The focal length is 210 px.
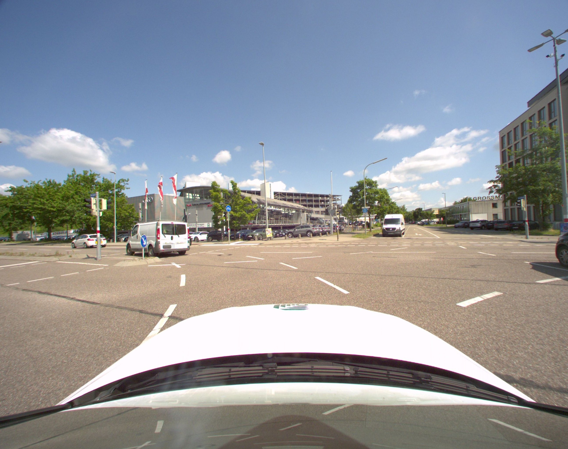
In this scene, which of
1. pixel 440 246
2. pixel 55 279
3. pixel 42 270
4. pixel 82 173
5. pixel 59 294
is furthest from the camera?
pixel 82 173

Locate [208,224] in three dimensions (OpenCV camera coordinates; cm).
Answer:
(-1778, 37, 4772)

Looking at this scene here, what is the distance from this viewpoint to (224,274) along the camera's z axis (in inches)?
285

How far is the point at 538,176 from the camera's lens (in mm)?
22283

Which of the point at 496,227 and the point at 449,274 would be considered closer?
the point at 449,274

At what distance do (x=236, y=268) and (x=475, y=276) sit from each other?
7286mm

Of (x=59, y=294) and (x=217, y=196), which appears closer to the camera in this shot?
(x=59, y=294)

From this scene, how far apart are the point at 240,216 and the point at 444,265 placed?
1879 cm

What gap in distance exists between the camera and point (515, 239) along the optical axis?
16955mm

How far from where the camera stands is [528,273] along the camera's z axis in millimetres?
5857

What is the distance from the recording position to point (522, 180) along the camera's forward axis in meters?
23.5

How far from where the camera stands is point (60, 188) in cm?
3396

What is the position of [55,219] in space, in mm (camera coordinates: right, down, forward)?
(-38331, -560, 35049)

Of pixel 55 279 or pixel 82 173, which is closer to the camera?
pixel 55 279

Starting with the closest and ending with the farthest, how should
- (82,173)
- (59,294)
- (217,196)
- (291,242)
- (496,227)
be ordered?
(59,294), (291,242), (217,196), (496,227), (82,173)

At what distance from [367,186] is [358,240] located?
37.1ft

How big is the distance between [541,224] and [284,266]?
102ft

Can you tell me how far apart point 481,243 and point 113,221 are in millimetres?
41480

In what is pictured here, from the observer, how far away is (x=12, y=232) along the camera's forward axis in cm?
5103

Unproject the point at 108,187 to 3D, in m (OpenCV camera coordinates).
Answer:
(-32.12, -6.36, 38.11)

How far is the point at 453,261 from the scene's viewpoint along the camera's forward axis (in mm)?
7839

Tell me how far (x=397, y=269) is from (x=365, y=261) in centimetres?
163

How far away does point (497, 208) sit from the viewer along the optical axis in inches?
2657
